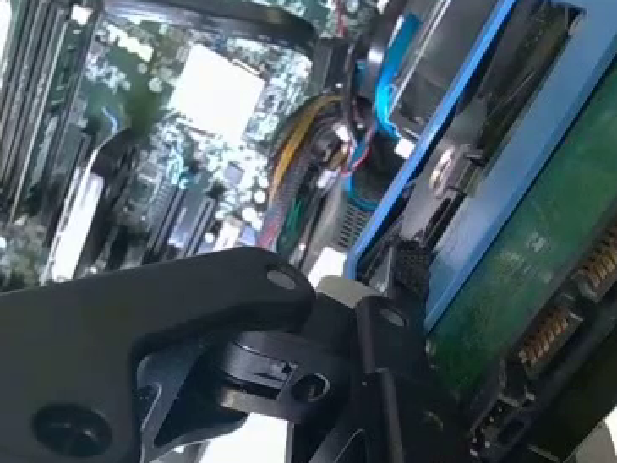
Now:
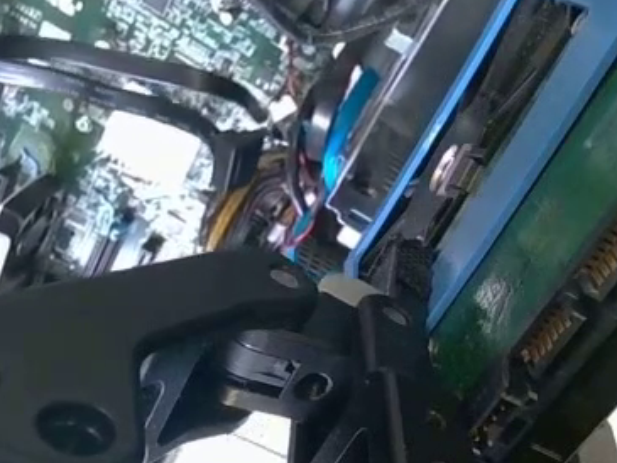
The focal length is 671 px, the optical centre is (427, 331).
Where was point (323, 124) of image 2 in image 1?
[377, 58]
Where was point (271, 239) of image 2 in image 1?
[320, 184]
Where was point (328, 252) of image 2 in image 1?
[376, 183]
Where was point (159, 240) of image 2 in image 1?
[221, 189]
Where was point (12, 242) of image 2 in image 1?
[104, 185]
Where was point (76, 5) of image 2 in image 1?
out of view
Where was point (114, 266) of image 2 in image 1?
[181, 215]
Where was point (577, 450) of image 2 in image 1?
on the gripper
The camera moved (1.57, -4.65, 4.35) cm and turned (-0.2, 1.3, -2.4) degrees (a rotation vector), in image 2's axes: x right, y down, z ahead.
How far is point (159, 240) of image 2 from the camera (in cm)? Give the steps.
Same point in image 1: (221, 189)
Lens distortion: small
With the camera's turn undone = (221, 189) rotated by (0.2, -1.3, 2.4) degrees = (210, 177)
Shift in y = 177 - 240 = -63 px
Pixels from centre = 177 - 331 = -154 px
Depth = (focal length * move down - pixels from centre * move ahead) / shift = (671 * (-4.65) - (-154) * 4.35) / (-63) = (-3120.15 - (-669.9)) / (-63) = -2450.25 / (-63) = 38.9 cm
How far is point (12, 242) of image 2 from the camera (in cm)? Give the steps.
Same point in image 1: (104, 185)
Lens distortion: small
With the camera's turn undone = (104, 185) rotated by (0.2, -1.3, 2.4) degrees = (91, 167)
Shift in x = 91 - 12 = 79 px
Pixels from centre = 91 - 427 = -336 px
Depth = (focal length * move right - pixels from centre * move ahead) / shift = (671 * 1.57 - (-336) * 4.35) / 79 = (1053.47 - (-1461.6)) / 79 = 2515.07 / 79 = 31.8 cm
